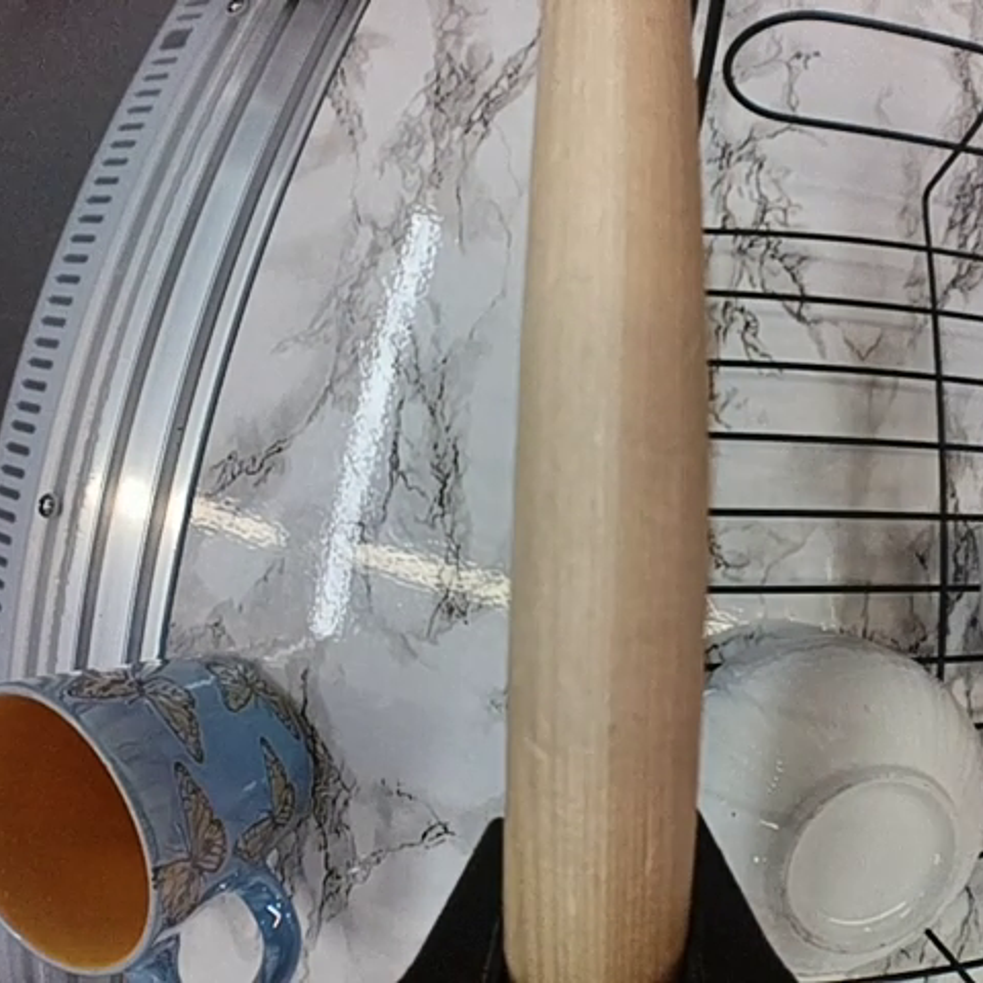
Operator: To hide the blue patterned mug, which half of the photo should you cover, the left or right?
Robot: Left
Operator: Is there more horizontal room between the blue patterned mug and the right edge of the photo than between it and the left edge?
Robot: Yes
